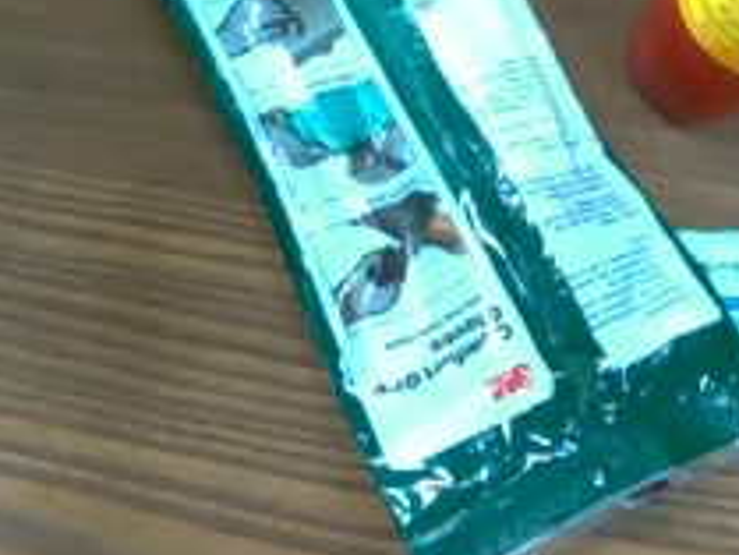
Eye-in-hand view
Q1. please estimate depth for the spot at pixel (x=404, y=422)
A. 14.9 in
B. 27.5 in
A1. A.

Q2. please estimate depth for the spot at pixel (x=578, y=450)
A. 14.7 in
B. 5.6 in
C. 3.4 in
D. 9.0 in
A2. A.

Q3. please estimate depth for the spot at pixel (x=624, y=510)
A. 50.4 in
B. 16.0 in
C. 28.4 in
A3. B.

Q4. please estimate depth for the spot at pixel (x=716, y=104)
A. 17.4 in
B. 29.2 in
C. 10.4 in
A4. A.

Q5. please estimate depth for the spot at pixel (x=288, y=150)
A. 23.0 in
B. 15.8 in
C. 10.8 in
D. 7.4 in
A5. B.

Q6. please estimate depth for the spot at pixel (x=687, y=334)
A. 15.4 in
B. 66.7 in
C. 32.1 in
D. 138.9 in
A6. A.

